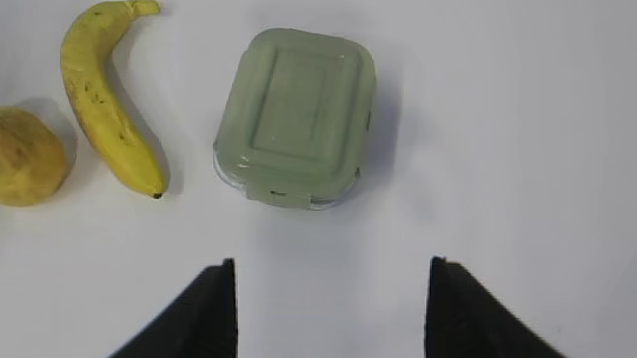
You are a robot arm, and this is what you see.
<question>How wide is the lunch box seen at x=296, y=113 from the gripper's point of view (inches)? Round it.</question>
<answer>4 in</answer>
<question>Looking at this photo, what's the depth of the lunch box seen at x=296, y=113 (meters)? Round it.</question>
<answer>0.42 m</answer>
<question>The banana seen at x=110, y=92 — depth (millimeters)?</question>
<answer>444 mm</answer>
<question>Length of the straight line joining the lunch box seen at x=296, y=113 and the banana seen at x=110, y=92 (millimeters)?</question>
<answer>148 mm</answer>
